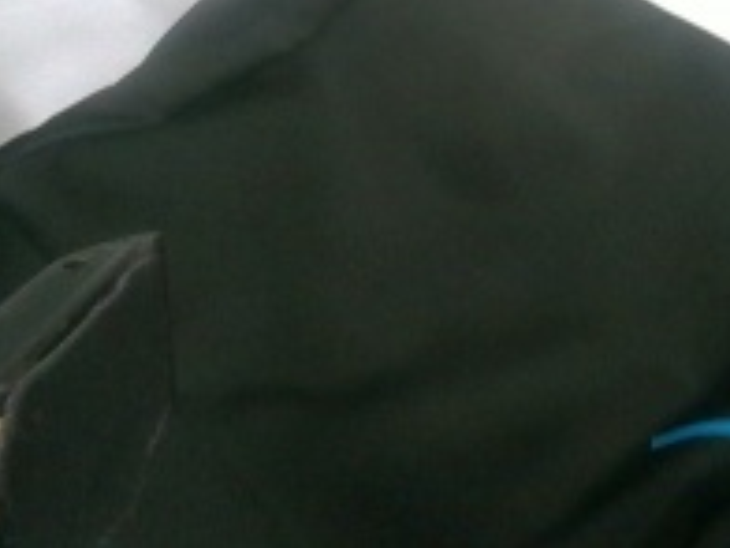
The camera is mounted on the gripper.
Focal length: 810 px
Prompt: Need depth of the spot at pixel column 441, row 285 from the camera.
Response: From where the picture was taken, the spot at pixel column 441, row 285 is about 18.6 cm away.

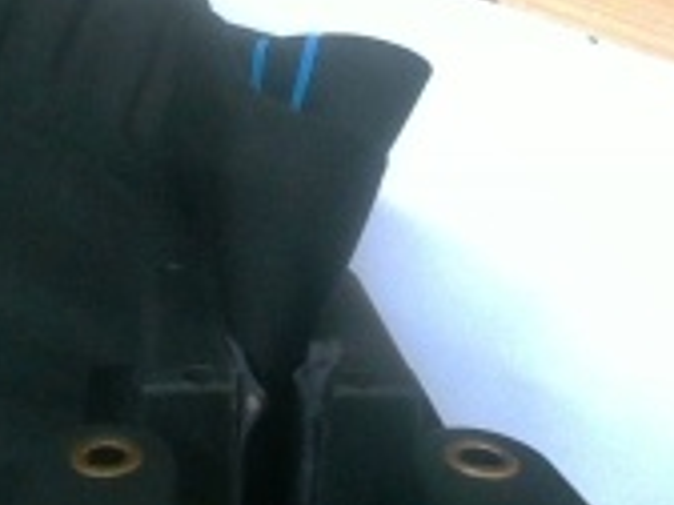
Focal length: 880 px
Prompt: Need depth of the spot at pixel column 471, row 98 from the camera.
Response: From where the picture was taken, the spot at pixel column 471, row 98 is about 21.5 cm away.

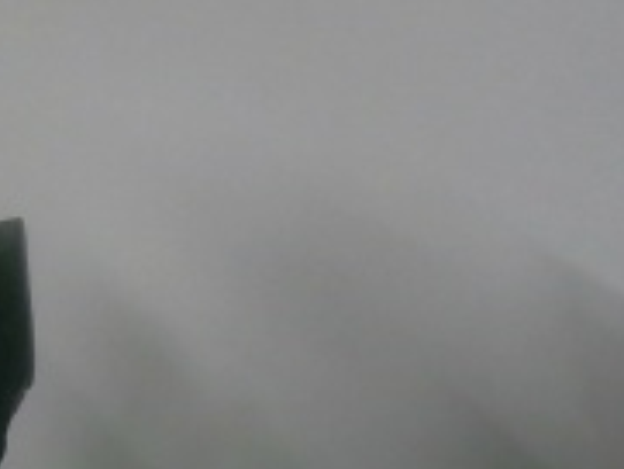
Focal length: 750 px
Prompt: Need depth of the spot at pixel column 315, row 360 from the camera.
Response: From where the picture was taken, the spot at pixel column 315, row 360 is about 13.1 cm away.

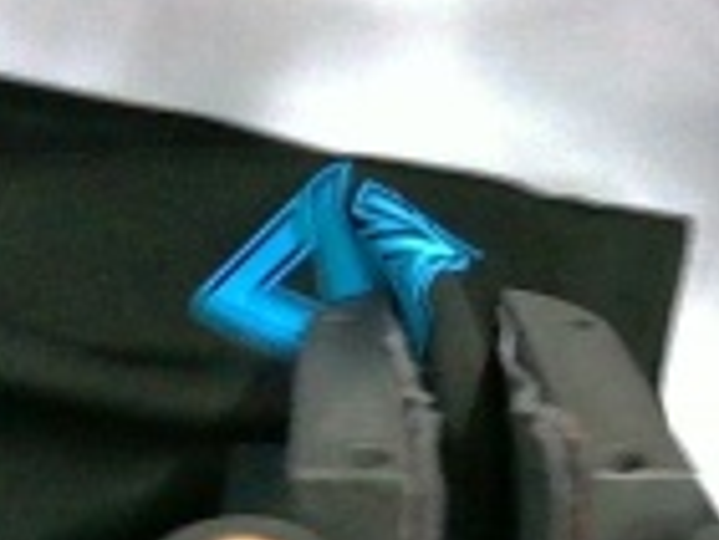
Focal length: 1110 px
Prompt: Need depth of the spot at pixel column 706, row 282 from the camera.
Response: From where the picture was taken, the spot at pixel column 706, row 282 is about 16.6 cm away.

